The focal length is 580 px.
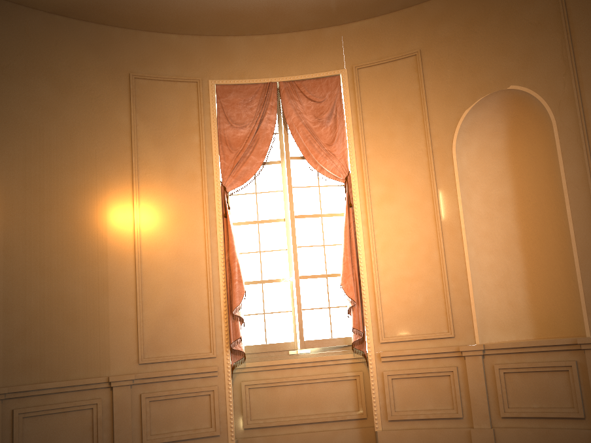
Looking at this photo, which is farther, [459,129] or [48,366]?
[459,129]

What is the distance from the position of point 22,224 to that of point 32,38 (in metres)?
1.73

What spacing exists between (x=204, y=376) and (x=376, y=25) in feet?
12.7

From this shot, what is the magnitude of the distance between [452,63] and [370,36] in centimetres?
94

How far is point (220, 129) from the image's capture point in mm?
5985

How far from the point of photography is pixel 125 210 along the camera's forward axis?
5.55 meters

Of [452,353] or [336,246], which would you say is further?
[336,246]

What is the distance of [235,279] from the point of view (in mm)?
5510

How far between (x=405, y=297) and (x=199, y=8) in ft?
11.1

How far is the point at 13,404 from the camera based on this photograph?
472cm

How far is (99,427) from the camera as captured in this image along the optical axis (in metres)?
5.00

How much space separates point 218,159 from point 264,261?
1132 millimetres

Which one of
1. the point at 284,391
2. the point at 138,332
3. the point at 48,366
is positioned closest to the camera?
the point at 48,366

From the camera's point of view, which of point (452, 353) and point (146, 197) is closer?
point (452, 353)

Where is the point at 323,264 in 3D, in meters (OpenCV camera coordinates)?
(0.28, 0.44, 5.83)

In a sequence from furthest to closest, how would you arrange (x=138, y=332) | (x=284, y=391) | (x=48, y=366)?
(x=284, y=391) → (x=138, y=332) → (x=48, y=366)

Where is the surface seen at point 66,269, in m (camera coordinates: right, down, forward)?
(-2.01, 0.42, 5.19)

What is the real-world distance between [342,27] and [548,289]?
11.0ft

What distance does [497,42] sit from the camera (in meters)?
5.30

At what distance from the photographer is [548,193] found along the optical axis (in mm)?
5225

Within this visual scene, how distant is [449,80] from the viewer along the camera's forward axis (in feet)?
18.2

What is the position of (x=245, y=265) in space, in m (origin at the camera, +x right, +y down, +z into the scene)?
(-0.51, 0.45, 5.94)

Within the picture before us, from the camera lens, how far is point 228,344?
18.1 ft
